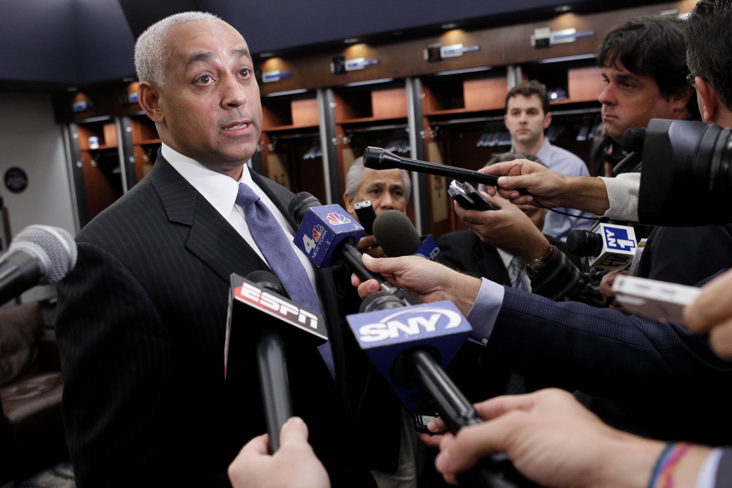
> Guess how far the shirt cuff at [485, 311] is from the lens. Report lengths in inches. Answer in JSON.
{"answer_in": 34.9}
